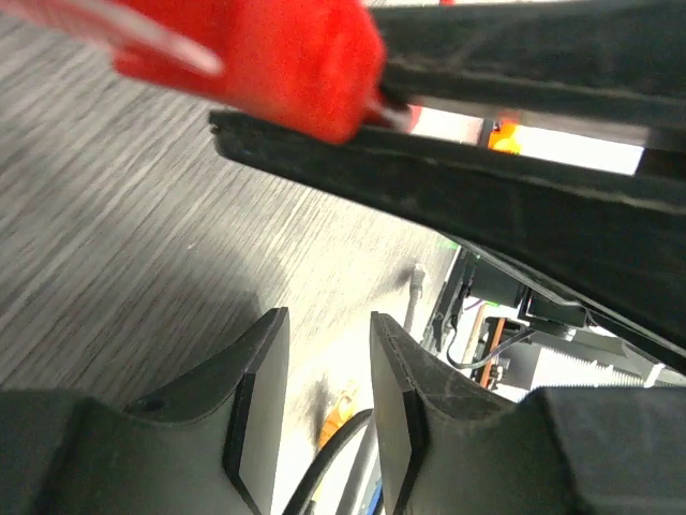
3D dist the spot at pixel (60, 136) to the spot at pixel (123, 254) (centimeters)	2.6
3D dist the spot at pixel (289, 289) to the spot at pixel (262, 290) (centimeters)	1.8
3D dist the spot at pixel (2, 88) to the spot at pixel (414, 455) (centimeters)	7.7
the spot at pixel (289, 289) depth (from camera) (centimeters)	16.2
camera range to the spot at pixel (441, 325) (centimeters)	45.9
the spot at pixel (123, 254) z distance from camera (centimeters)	9.2
